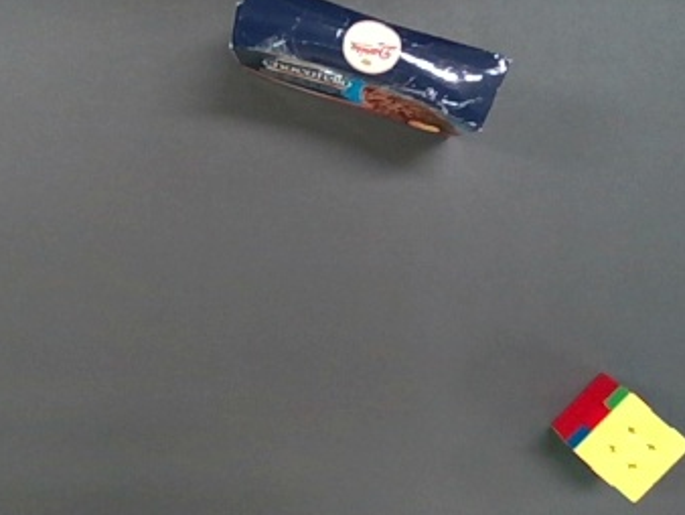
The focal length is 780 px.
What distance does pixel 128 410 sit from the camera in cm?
58.5

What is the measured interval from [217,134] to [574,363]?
1.026 feet

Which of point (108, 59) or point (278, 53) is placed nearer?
point (278, 53)

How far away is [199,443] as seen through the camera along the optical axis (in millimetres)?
590

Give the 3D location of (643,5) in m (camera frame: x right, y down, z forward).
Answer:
(0.209, -0.177, 0.577)

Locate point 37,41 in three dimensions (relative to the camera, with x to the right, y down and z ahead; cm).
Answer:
(-22.4, -16.0, 55.5)

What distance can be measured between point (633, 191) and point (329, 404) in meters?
0.269

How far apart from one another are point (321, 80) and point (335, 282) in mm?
158

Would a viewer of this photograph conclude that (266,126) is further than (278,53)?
Yes

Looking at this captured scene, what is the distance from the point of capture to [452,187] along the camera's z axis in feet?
1.908

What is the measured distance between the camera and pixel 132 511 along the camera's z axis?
59.3 cm

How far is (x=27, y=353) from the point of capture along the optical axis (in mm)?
577

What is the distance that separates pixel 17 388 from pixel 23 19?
0.916ft

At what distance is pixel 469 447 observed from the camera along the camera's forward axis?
60.1 cm

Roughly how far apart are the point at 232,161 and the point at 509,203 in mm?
204

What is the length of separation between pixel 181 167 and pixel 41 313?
0.155m

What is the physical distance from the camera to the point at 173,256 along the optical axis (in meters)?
0.575

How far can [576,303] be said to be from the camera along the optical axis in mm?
595

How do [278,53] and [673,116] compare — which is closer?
[278,53]

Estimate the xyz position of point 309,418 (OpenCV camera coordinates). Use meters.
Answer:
(-0.026, 0.123, 0.593)

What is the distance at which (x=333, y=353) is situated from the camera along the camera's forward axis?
1.932 feet
